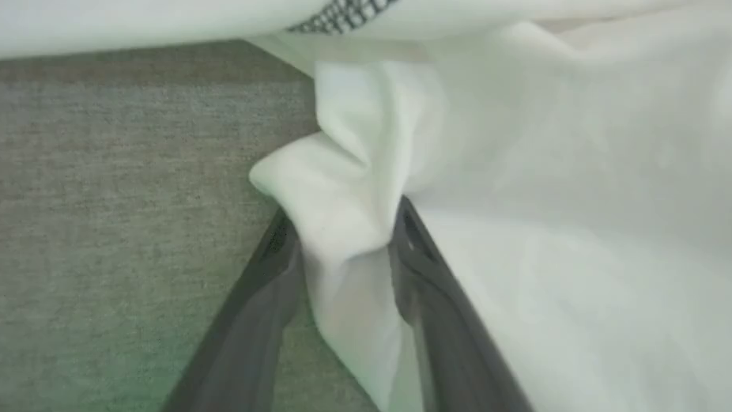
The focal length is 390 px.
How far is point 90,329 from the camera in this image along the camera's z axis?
0.251 feet

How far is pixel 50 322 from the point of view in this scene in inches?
2.94

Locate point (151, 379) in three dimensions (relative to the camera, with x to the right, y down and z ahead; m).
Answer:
(-0.046, 0.037, 0.080)

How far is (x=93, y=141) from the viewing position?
7.8 cm

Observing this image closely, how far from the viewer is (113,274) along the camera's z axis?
78mm

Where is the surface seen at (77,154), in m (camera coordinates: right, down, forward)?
(-0.063, -0.011, 0.077)

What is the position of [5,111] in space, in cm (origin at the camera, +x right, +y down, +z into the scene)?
(-7.9, -2.1, 7.4)

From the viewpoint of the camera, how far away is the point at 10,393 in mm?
72

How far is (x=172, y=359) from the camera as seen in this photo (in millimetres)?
81

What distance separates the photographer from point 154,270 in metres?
0.080

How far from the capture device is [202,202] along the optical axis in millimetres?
84

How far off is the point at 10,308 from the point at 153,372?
0.032m

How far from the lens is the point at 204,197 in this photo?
0.085 meters
